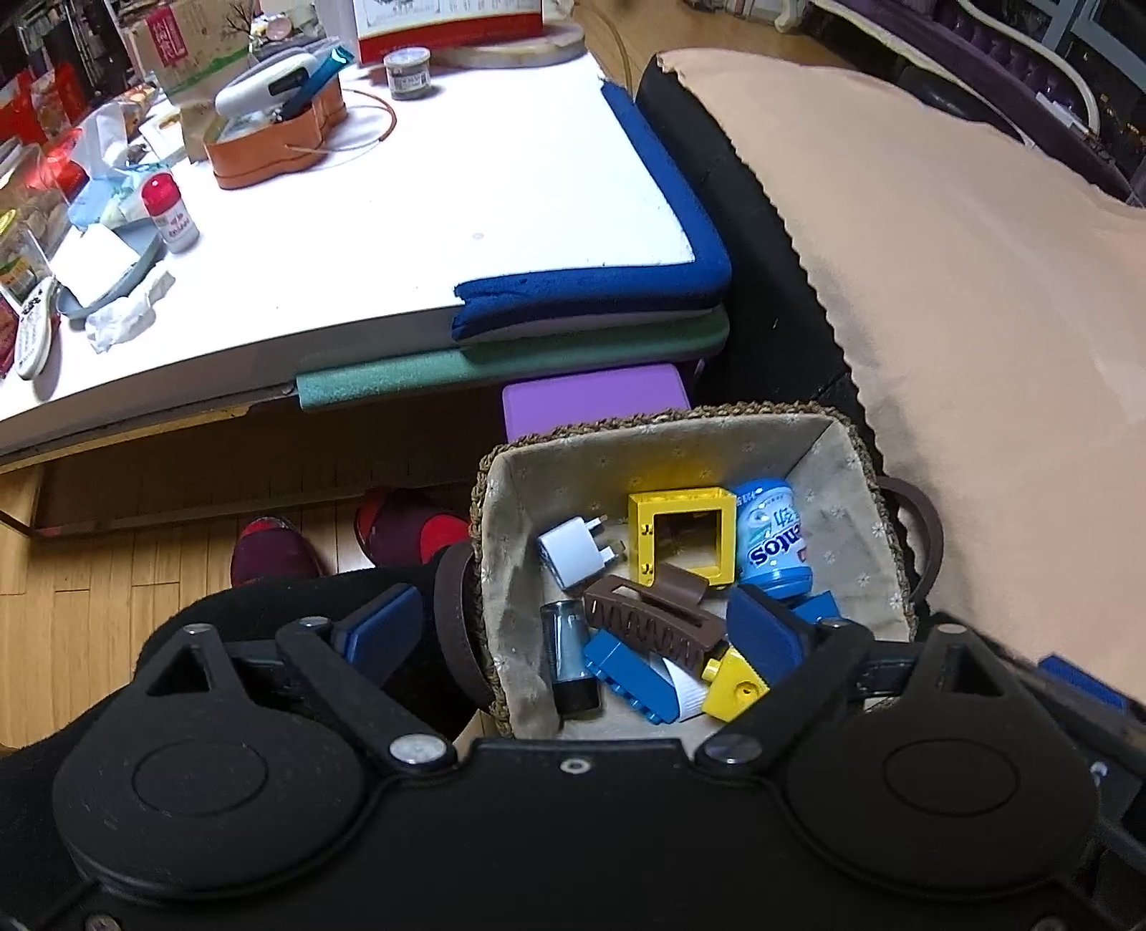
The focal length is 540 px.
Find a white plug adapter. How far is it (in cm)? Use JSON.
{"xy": [574, 556], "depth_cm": 30.5}
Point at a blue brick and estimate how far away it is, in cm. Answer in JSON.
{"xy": [631, 670], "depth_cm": 26.7}
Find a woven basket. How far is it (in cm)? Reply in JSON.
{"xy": [871, 459], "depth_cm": 28.5}
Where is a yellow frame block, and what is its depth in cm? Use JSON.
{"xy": [681, 534], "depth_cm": 32.7}
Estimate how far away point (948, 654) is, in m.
0.08
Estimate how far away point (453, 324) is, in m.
0.36
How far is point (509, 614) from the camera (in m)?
0.25
